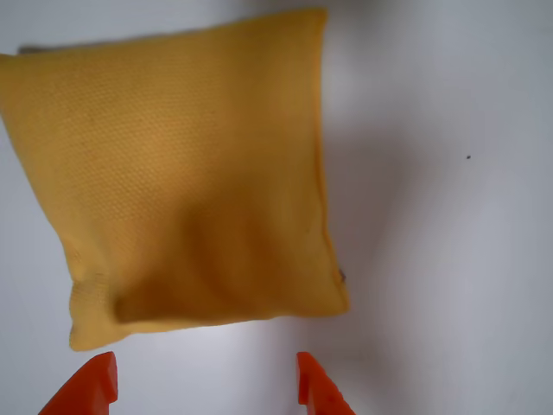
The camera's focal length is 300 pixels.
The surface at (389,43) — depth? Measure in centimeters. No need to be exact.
roughly 10 centimeters
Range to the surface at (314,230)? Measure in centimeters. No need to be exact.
roughly 11 centimeters
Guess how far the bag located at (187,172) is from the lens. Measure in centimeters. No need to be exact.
roughly 10 centimeters
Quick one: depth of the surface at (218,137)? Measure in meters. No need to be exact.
roughly 0.09 meters
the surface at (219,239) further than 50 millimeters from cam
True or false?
true
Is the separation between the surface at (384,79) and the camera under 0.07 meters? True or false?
false
